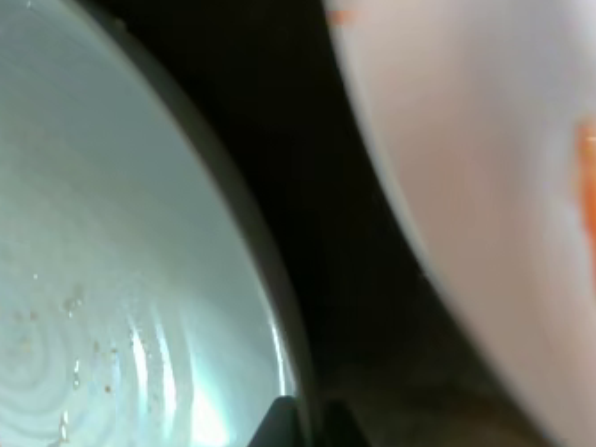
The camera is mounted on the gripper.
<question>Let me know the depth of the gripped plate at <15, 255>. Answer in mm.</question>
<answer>129 mm</answer>
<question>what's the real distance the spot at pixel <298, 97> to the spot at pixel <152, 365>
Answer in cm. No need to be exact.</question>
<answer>6 cm</answer>
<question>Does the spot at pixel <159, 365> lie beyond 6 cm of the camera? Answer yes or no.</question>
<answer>yes</answer>
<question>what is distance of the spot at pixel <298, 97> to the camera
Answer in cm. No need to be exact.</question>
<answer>9 cm</answer>
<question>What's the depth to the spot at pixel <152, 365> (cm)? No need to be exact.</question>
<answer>12 cm</answer>
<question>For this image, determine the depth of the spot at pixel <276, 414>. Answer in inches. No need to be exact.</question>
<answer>3 in</answer>
